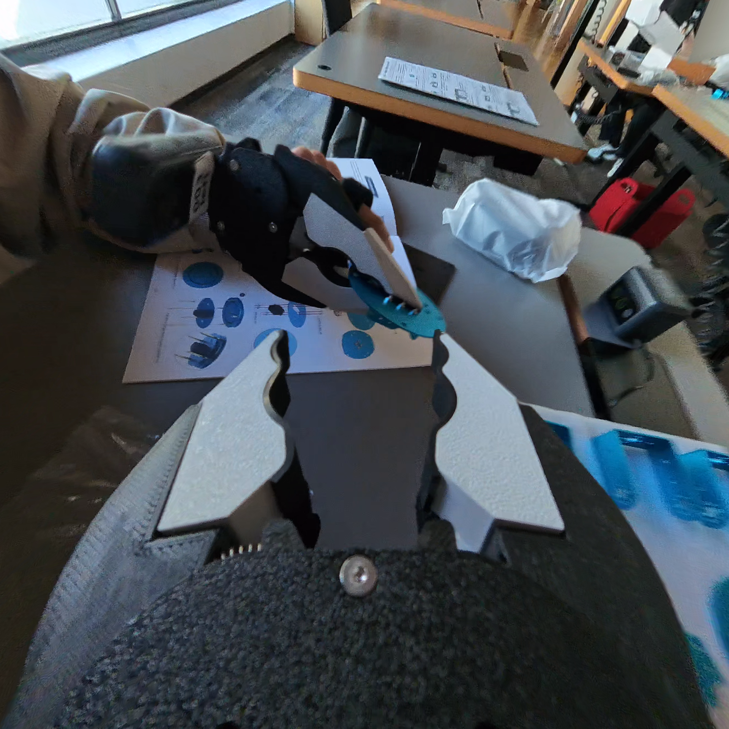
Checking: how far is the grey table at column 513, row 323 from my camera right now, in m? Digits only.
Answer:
0.367
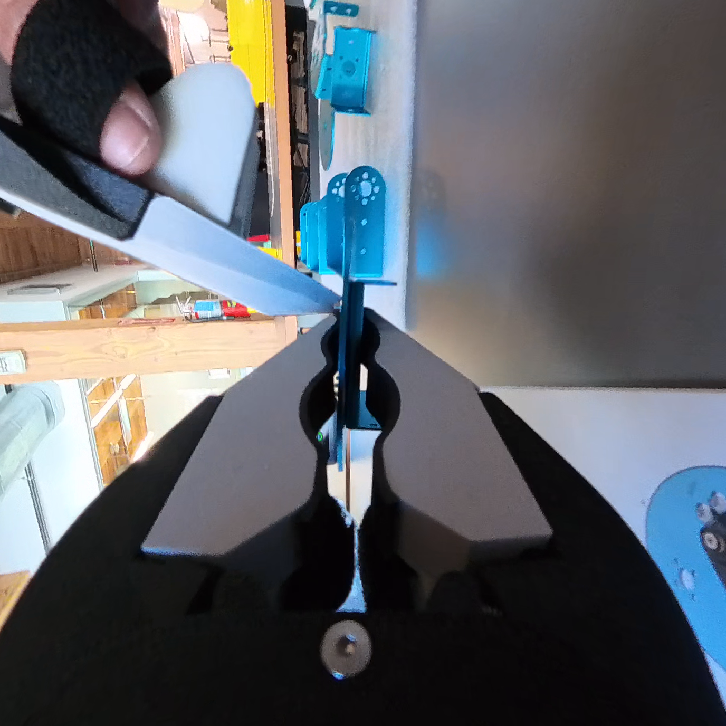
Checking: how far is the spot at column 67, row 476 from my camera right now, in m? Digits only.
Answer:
3.958
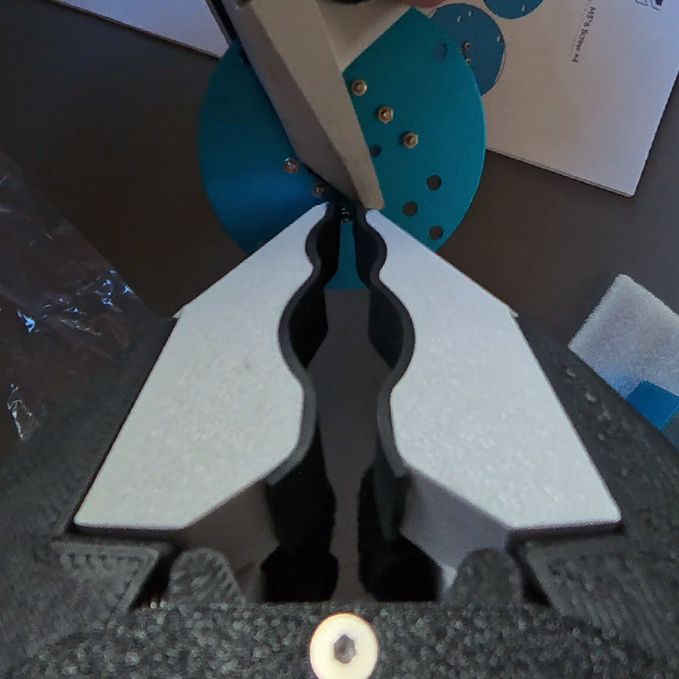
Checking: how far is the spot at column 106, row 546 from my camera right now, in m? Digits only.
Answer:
0.067
